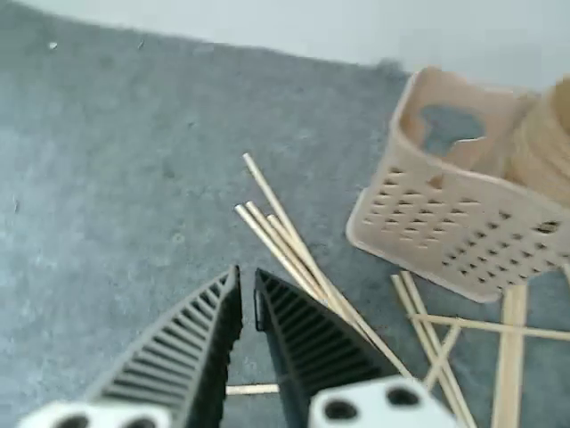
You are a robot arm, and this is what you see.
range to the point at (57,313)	0.340 metres.
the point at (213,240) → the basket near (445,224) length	0.201 metres.
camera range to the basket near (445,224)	0.295 metres.
